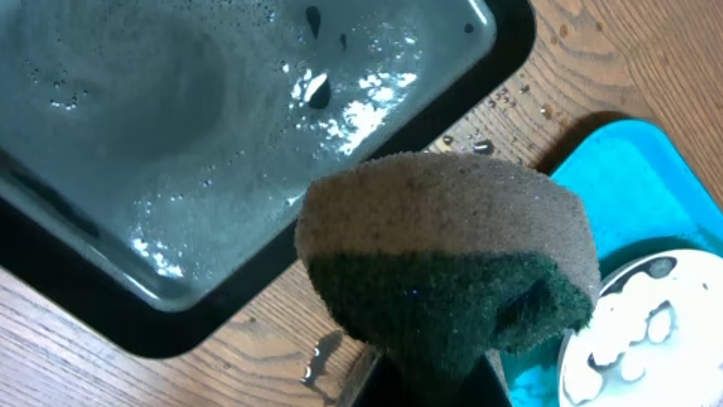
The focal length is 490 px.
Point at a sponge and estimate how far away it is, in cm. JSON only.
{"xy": [446, 247], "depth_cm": 6.8}
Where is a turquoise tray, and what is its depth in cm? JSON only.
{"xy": [653, 210], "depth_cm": 36.1}
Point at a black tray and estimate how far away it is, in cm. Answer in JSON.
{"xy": [153, 331], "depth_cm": 25.7}
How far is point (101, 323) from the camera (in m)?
0.234
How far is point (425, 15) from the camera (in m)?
0.269
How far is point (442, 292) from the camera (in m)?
0.068
